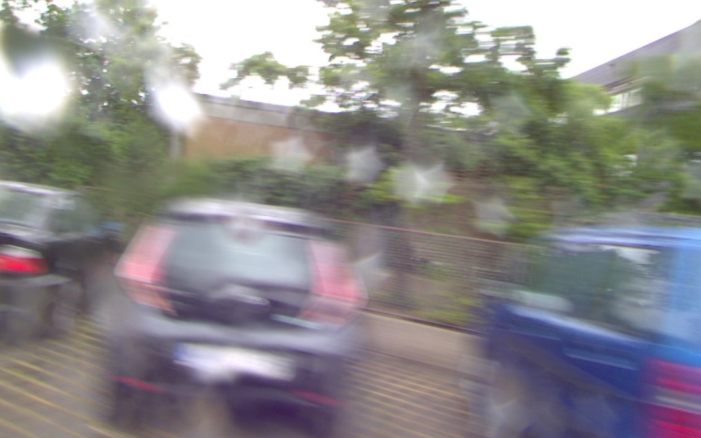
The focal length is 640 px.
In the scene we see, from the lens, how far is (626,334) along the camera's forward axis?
3719 mm

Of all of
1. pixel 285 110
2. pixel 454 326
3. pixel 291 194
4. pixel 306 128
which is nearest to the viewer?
pixel 454 326

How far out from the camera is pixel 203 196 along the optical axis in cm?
1140

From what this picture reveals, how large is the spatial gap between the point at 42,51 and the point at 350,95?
922 inches

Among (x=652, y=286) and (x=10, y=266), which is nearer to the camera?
(x=652, y=286)

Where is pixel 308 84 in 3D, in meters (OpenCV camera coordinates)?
(-1.26, -3.79, 18.73)

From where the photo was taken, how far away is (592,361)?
135 inches

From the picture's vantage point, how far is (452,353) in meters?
7.33

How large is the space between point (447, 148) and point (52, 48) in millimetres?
22442

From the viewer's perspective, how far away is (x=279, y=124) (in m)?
20.2

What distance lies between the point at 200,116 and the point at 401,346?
47.1 feet

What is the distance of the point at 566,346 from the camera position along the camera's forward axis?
379 cm

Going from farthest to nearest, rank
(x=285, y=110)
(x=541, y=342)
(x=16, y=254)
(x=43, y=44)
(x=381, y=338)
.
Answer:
1. (x=43, y=44)
2. (x=285, y=110)
3. (x=381, y=338)
4. (x=16, y=254)
5. (x=541, y=342)

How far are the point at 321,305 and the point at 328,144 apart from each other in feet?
46.2

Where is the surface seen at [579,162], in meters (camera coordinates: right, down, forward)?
(6.29, -1.50, 17.92)

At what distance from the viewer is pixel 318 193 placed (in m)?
10.2

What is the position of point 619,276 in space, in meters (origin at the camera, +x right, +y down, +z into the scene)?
(1.55, 0.32, 3.76)

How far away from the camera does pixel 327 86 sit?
16.9 m

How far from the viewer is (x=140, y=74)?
16.2 m

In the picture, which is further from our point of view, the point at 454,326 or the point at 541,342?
the point at 454,326

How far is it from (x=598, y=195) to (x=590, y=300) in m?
15.9

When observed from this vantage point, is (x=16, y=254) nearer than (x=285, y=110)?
Yes

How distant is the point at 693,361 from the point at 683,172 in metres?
16.2
